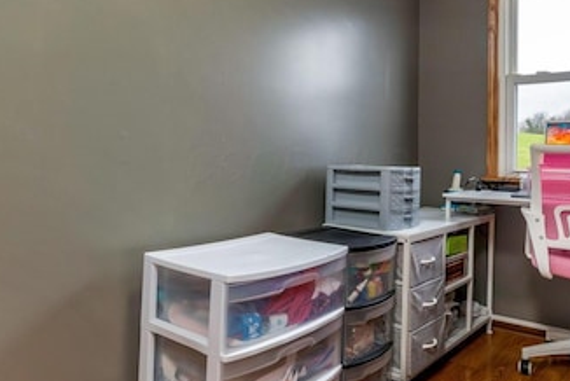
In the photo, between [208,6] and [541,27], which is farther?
[541,27]

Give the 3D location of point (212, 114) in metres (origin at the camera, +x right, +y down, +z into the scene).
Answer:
(-0.27, -0.29, 1.80)

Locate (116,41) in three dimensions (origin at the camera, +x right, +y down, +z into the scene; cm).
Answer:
(-52, -47, 150)

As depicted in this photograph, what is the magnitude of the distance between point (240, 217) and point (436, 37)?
1.98 meters

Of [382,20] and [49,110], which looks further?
[382,20]

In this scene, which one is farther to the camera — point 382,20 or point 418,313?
point 382,20

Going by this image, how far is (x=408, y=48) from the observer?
3.04 meters

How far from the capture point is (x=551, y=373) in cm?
232

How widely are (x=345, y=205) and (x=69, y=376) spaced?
1281 mm

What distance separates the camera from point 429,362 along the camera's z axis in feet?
7.13

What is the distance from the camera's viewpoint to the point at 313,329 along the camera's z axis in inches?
61.6

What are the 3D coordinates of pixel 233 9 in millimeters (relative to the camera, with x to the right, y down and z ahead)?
(-199, -712, 1857)

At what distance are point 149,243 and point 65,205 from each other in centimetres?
31

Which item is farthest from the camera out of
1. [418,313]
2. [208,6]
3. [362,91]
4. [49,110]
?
[362,91]

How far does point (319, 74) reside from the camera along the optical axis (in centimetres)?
231

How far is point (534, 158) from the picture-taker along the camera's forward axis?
210 cm

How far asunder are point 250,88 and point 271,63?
0.18 meters

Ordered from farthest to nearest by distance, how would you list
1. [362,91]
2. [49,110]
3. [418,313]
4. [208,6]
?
[362,91] → [418,313] → [208,6] → [49,110]

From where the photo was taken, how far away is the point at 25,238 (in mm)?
1333

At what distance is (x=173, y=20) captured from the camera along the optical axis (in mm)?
1656

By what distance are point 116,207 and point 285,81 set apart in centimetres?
96

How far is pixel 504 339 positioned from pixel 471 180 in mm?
925

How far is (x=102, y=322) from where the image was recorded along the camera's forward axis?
4.99 feet
